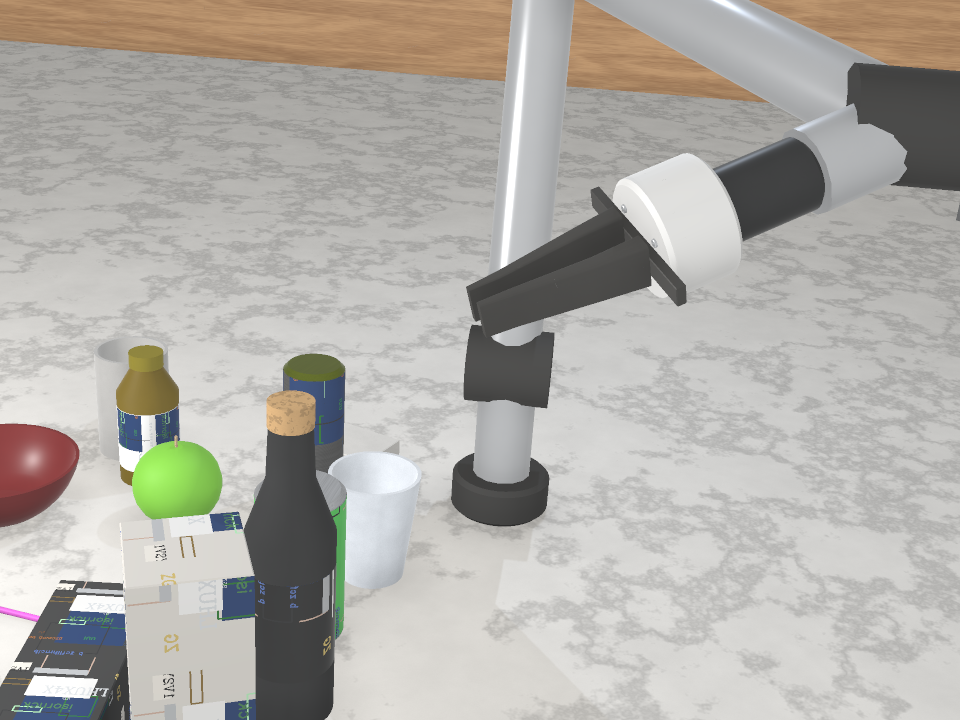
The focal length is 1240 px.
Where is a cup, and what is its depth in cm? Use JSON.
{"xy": [377, 515], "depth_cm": 95.6}
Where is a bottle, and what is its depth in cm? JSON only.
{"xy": [293, 570], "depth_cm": 78.0}
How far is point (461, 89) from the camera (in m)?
2.960
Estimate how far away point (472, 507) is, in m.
1.091
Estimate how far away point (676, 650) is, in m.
0.941
